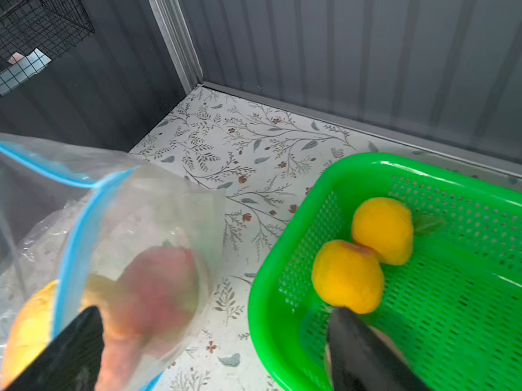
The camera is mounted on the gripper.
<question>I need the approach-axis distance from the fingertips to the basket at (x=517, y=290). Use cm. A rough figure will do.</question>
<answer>Around 16 cm forward.</answer>
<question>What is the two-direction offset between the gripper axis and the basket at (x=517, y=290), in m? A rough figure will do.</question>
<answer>It's 0.32 m right and 0.17 m down.</answer>
